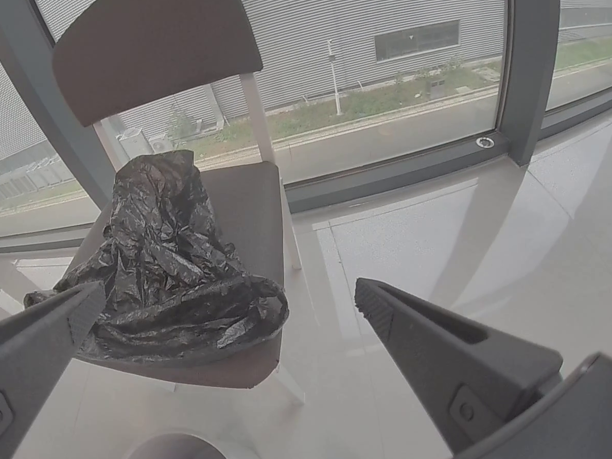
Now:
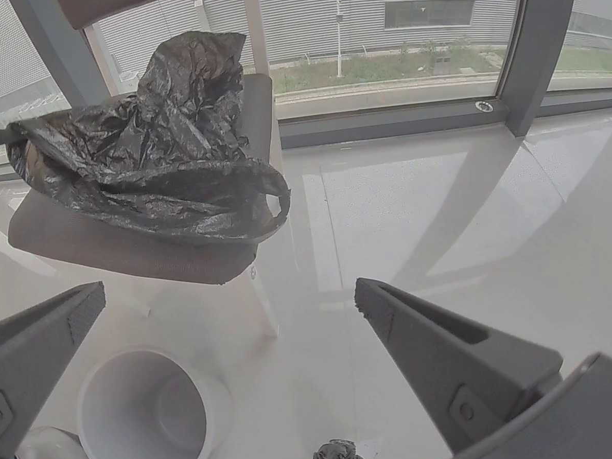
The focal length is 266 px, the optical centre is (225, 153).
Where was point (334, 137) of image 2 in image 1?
[342, 195]
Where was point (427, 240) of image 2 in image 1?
[443, 289]
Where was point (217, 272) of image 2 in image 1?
[246, 375]
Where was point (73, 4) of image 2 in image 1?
[81, 105]
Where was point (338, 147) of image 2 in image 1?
[347, 204]
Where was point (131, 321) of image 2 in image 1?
[159, 395]
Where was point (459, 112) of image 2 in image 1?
[462, 151]
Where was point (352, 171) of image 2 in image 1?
[363, 228]
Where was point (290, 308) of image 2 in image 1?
[315, 372]
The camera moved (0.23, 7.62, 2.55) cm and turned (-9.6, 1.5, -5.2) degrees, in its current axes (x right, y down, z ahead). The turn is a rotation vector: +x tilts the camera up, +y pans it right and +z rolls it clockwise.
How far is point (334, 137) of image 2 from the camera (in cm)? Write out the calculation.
In image 1: (342, 195)
Lens distortion: too large to triangulate
Depth ≈ 78.0 cm
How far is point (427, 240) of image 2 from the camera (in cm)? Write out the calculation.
In image 1: (443, 289)
Lens distortion: too large to triangulate
Depth ≈ 49.6 cm
